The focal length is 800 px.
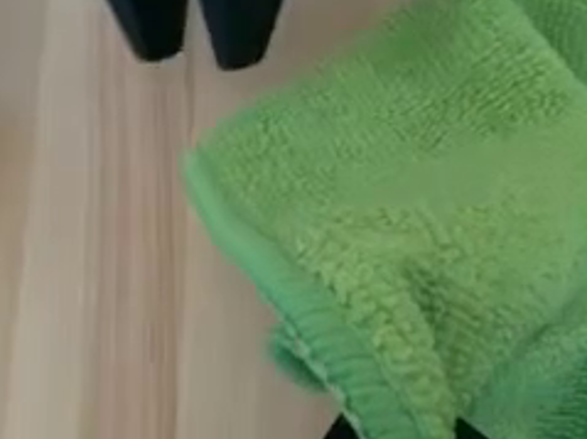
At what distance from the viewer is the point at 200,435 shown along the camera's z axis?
183 millimetres

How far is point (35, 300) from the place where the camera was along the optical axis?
0.684 ft

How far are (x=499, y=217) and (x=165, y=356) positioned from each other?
99mm

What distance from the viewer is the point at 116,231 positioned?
206 millimetres

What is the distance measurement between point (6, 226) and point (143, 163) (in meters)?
0.043

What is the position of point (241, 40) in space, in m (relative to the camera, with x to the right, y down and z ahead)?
(-0.010, -0.035, 0.164)

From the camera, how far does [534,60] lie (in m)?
0.154

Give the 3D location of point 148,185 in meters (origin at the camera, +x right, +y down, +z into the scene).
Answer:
(-0.037, -0.008, 0.207)

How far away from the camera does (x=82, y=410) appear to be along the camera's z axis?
0.195 meters

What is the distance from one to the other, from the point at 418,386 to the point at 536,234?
0.141ft

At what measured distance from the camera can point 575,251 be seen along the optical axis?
12.6 centimetres

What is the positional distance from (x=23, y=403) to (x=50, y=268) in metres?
0.035

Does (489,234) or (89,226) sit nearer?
(489,234)

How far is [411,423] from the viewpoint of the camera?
0.282 feet

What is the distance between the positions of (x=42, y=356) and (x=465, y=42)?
127mm

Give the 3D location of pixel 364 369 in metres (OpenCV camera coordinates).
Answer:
(0.008, 0.018, 0.092)

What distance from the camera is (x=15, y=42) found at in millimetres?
234

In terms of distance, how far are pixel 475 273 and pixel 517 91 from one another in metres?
0.053

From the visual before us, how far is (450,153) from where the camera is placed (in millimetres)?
147

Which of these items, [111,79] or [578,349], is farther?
[111,79]
